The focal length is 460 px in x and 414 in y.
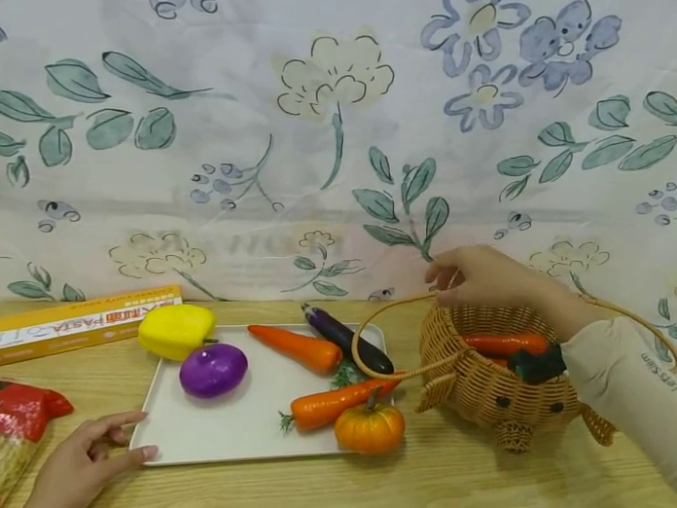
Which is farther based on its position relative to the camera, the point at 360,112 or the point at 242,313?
the point at 242,313

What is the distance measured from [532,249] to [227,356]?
471 millimetres

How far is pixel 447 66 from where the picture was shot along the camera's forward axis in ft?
1.612

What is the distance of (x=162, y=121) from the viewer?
0.553 metres

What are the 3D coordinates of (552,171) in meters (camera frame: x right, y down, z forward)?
(0.289, -0.125, 0.598)

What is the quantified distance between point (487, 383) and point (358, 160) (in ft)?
1.089

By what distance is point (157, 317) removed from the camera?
0.624 m

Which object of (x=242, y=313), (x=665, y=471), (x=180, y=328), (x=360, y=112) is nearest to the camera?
(x=665, y=471)

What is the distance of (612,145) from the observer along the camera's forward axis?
570 millimetres

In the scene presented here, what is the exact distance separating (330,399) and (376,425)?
3.23 inches

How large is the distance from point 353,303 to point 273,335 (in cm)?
14.3

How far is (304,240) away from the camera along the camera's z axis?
2.211ft

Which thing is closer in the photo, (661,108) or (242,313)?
(661,108)

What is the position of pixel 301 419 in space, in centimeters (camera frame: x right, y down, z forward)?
(-4.2, 21.9, 55.8)

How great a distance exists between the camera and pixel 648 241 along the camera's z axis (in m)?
0.647

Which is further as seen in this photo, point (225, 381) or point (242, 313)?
point (242, 313)

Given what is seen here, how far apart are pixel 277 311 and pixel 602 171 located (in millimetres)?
520

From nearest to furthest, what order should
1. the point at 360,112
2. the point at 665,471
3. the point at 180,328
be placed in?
the point at 665,471 < the point at 360,112 < the point at 180,328

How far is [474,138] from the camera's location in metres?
0.560

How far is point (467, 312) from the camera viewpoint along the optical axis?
0.689m

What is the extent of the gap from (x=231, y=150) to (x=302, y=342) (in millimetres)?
290

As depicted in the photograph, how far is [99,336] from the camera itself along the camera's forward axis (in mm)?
675

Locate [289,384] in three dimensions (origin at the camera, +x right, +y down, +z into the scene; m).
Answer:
(-0.063, 0.190, 0.618)
